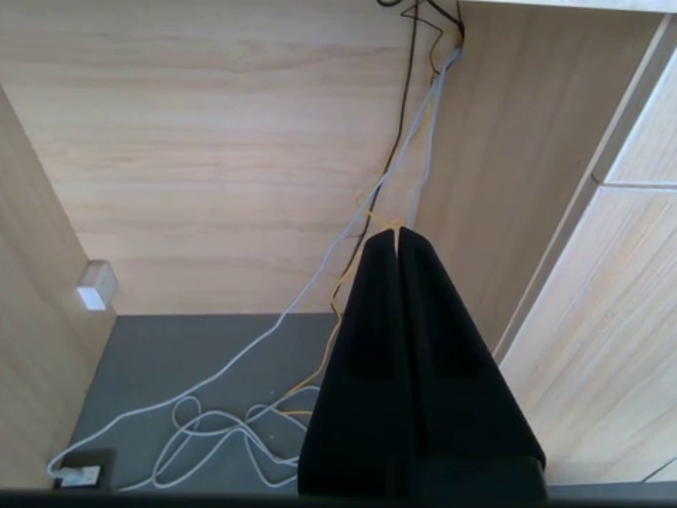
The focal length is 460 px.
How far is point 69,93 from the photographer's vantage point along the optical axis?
2.673 feet

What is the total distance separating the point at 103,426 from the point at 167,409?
12.9 cm

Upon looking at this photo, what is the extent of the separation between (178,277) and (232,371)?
0.254m

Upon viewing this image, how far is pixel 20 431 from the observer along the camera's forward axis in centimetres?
86.9

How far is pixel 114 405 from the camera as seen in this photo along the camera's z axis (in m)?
1.066

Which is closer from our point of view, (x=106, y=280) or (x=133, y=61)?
(x=133, y=61)

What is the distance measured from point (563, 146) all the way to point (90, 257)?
1.001 m

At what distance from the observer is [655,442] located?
0.754m

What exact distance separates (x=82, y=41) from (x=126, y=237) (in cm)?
41.0

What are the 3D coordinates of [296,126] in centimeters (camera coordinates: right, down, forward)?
(-7.5, -22.6, 86.1)

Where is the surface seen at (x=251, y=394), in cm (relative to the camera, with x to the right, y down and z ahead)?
(-19.7, 32.1, 108.5)

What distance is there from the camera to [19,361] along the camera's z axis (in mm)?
863

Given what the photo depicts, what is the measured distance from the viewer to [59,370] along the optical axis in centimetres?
98.1

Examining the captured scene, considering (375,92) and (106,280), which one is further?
(106,280)

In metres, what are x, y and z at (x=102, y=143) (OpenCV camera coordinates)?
(-0.423, -0.197, 0.880)

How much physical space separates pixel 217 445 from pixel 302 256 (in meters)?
0.440

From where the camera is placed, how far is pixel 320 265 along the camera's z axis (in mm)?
1114

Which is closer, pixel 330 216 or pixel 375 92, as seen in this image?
pixel 375 92

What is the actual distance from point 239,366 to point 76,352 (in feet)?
1.108

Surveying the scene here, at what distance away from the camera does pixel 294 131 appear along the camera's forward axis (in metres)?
0.868

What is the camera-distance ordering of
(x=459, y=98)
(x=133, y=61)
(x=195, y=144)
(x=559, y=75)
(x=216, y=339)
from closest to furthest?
(x=559, y=75) < (x=459, y=98) < (x=133, y=61) < (x=195, y=144) < (x=216, y=339)

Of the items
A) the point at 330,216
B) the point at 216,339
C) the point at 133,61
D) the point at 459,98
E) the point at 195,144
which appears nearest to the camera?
the point at 459,98

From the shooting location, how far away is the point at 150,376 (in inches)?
43.73
